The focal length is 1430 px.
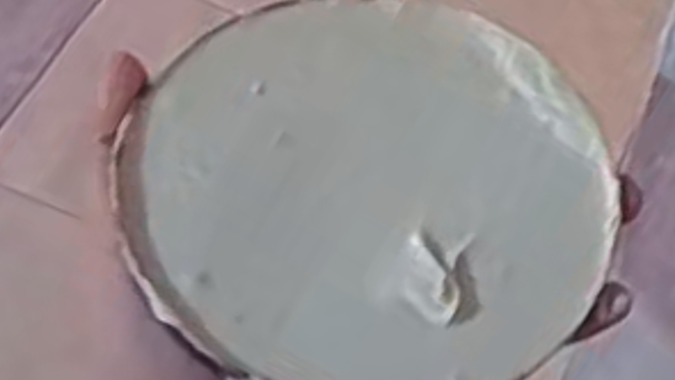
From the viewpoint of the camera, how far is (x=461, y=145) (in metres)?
0.444

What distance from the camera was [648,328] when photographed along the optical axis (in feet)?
2.118

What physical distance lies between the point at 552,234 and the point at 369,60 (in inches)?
3.43

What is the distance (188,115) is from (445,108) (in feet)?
0.263

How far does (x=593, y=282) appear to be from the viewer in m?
0.415

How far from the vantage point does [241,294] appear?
1.351 feet

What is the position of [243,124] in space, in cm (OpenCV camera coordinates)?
(-2.9, -2.0, 44.6)

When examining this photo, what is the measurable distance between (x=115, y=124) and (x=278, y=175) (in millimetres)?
51

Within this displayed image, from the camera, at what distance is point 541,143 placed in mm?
442

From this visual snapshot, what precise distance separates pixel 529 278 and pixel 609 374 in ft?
0.969

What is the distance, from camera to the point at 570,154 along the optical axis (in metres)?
0.439

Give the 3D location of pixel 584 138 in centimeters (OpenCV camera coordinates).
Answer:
(7.7, -1.6, 44.3)

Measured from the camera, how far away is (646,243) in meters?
0.597

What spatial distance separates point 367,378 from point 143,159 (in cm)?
9.8

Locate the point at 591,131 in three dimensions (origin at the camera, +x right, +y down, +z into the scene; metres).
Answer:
(0.080, -0.018, 0.444)

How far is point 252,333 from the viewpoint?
0.404 metres

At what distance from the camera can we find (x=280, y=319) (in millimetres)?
407

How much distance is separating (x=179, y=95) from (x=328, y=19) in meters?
0.057
